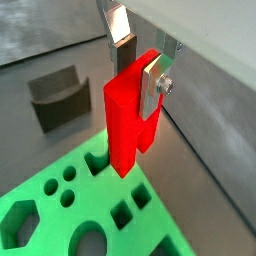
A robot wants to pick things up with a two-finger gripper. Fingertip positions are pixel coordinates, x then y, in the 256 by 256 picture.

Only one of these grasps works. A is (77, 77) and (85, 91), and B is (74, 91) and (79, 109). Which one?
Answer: B

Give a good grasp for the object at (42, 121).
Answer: [[69, 92], [93, 101]]

